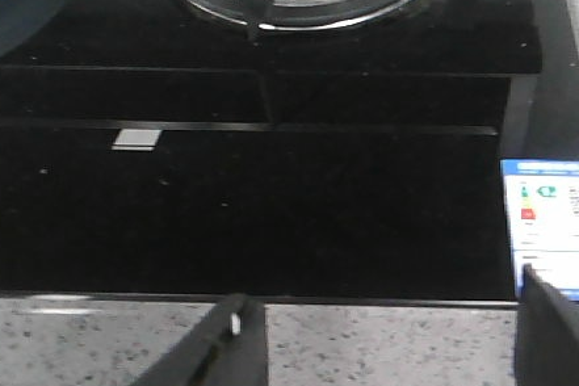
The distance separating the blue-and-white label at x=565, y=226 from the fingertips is 7 inches.
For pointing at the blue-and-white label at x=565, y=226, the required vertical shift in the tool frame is down.
